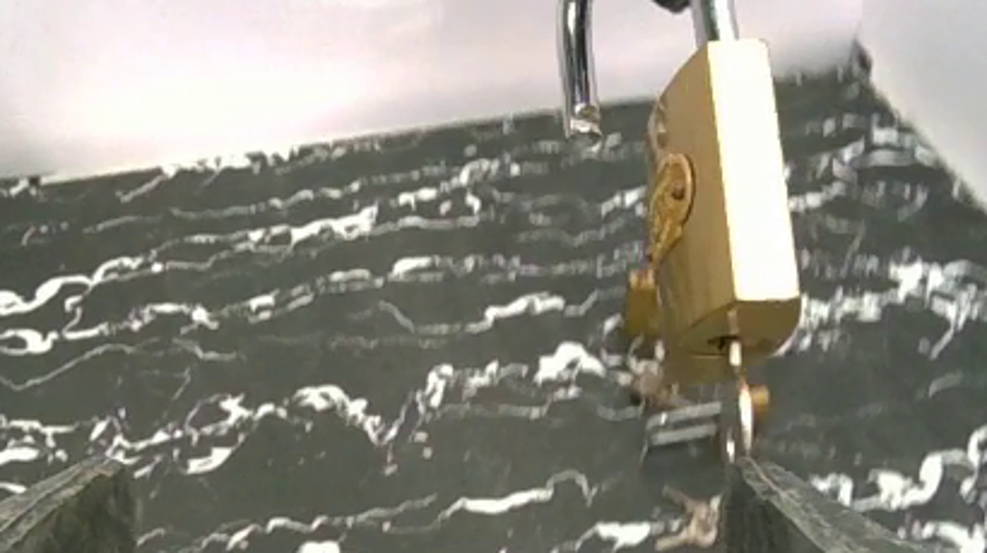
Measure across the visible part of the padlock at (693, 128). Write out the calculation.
Real size ≈ 1.9 cm
Endpoints: (649, 134), (775, 118)
Size in pixels = sqrt((775 - 649)^2 + (134 - 118)^2) = 127 px
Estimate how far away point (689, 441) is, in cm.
60.3
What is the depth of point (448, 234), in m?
0.720
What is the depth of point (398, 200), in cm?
74.3
